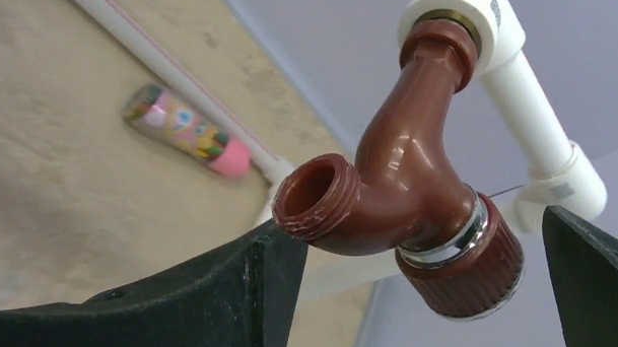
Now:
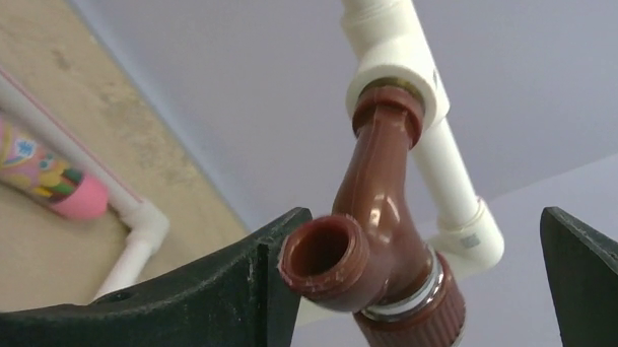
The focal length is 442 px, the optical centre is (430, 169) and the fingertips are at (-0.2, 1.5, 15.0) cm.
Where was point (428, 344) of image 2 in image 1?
[473, 295]
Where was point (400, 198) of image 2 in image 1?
[434, 138]
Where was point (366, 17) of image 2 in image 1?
out of view
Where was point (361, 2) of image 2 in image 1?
out of view
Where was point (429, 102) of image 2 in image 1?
[485, 34]
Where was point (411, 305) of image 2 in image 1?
[450, 253]
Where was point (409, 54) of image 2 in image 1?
out of view
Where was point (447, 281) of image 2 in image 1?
[492, 227]
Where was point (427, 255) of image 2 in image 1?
[466, 198]
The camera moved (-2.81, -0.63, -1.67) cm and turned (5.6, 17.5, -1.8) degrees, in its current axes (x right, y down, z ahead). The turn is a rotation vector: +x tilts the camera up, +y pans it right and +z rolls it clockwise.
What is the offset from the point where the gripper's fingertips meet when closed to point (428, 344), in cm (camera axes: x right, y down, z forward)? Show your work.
Same point in image 1: (473, 295)
Lens distortion: small
With the camera's turn undone = (473, 295) rotated by (-5.6, -17.5, 1.8) degrees = (331, 346)
Parallax in x = 331 - 428 = -97 px
Pixels from centre = 331 - 430 = -99 px
Depth = (focal length · move right - pixels from centre · move ahead) / parallax = (442 · (-2.81) - (-99) · (-1.67)) / (-97) = (-1242.02 - 165.33) / (-97) = -1407.35 / (-97) = 14.5 cm
Right of the camera = (x - centre x) · depth / focal length = (428 - 430) · 14.5 / 442 = -0.1 cm
Down from the camera = (y - centre y) · depth / focal length = (344 - 169) · 14.5 / 442 = 5.7 cm
From the fingertips = (right, down, depth) - fingertips = (-0.1, 5.7, 14.5) - (-0.2, 1.5, 15.0) = (0.1, 4.2, -0.5) cm
Is that point where the fingertips would close? no
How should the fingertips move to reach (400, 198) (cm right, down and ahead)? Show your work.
Same point in image 1: (434, 138)
Lens distortion: small
With the camera's turn undone = (434, 138) rotated by (-5.6, -17.5, 1.8) degrees = (295, 179)
Parallax in x = 295 - 400 = -105 px
Pixels from centre = 295 - 430 = -135 px
Depth = (focal length · move right - pixels from centre · move ahead) / parallax = (442 · (-2.81) - (-135) · (-1.67)) / (-105) = (-1242.02 - 225.45) / (-105) = -1467.47 / (-105) = 14.0 cm
Right of the camera = (x - centre x) · depth / focal length = (400 - 430) · 14.0 / 442 = -1.0 cm
Down from the camera = (y - centre y) · depth / focal length = (198 - 169) · 14.0 / 442 = 0.9 cm
From the fingertips = (right, down, depth) - fingertips = (-1.0, 0.9, 14.0) - (-0.2, 1.5, 15.0) = (-0.8, -0.6, -1.0) cm
Is that point where the fingertips would close? maybe
